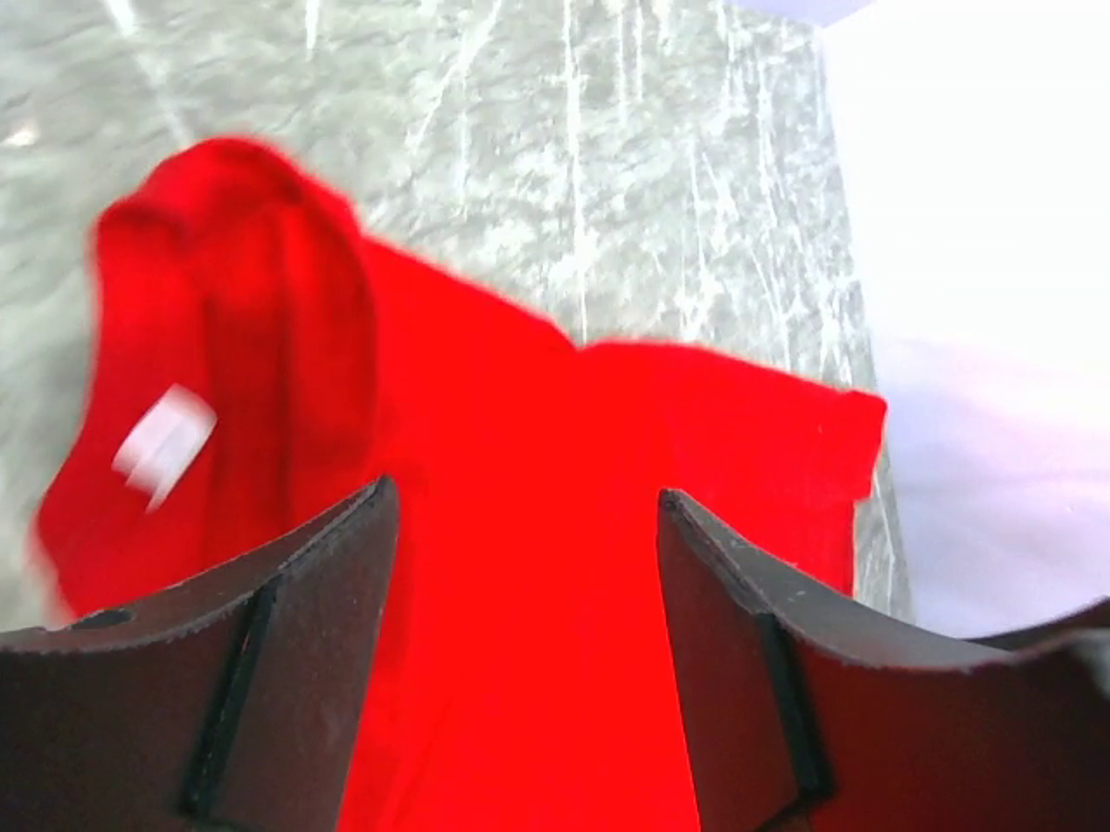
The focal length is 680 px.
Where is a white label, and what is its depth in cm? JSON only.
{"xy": [156, 455], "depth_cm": 21.0}
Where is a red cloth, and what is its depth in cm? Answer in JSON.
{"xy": [349, 364], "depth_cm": 25.5}
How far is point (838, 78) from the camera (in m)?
0.61
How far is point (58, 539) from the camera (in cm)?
19.8
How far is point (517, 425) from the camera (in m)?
0.32
